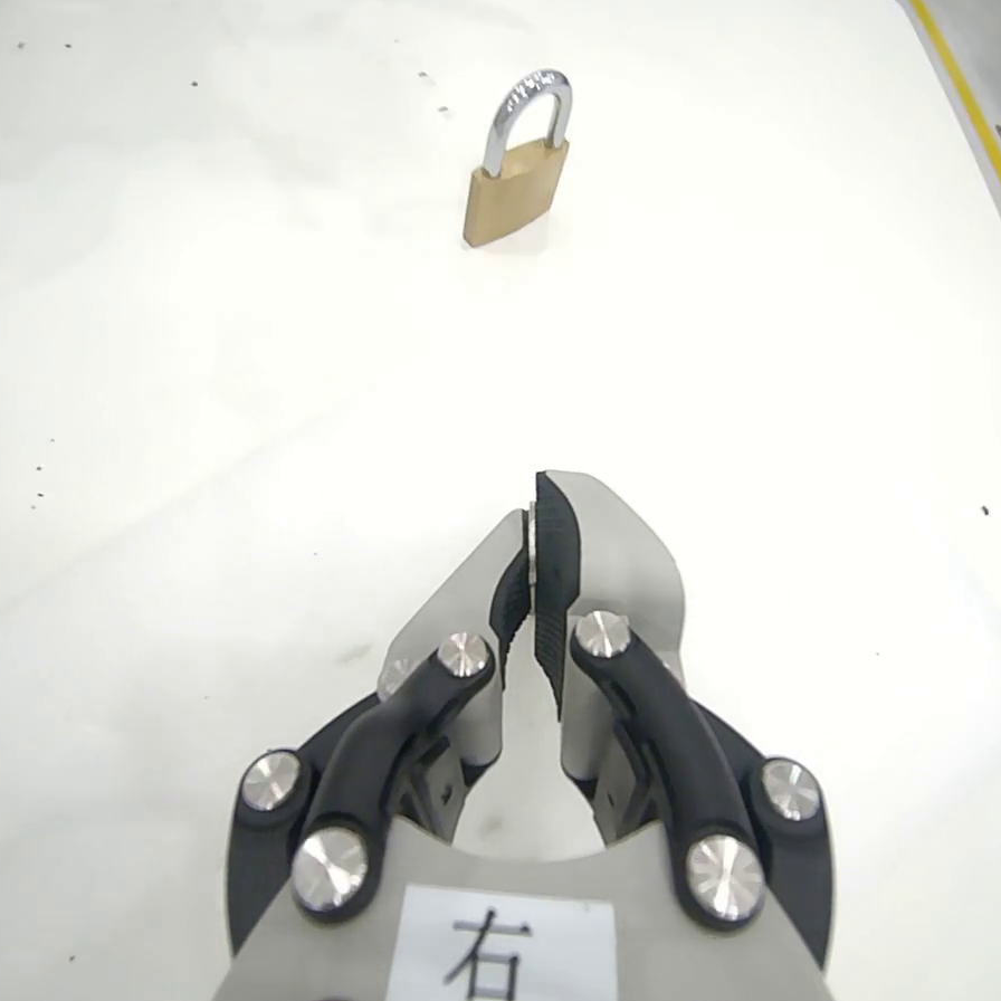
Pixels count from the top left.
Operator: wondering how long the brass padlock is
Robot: 6.3 cm
